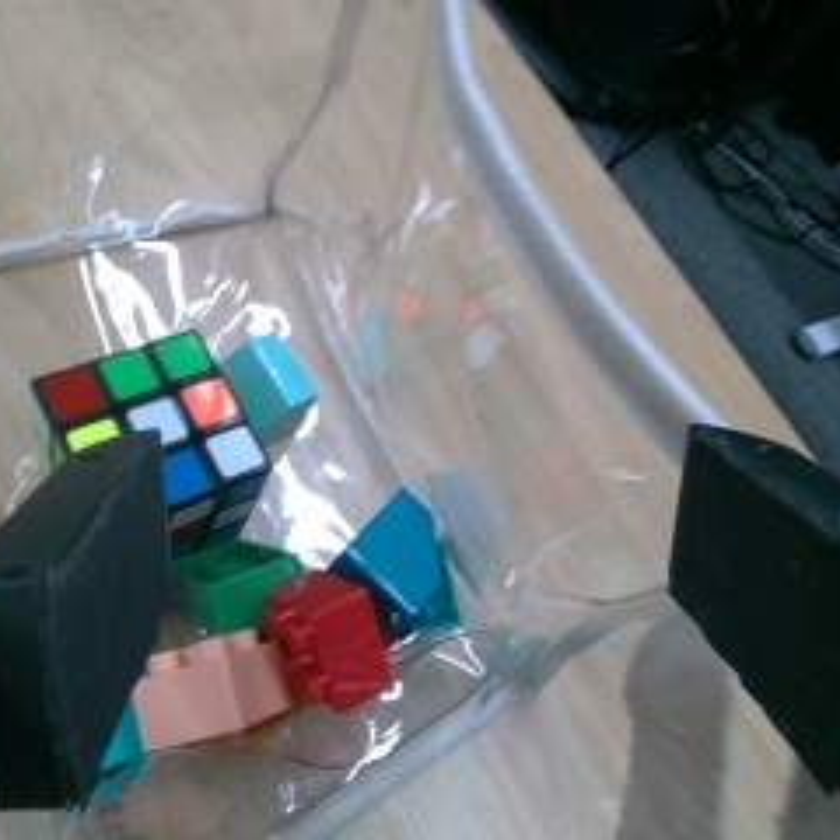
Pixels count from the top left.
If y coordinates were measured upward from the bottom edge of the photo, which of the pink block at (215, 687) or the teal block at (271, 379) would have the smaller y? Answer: The pink block.
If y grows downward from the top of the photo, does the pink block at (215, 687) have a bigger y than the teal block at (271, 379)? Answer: Yes.
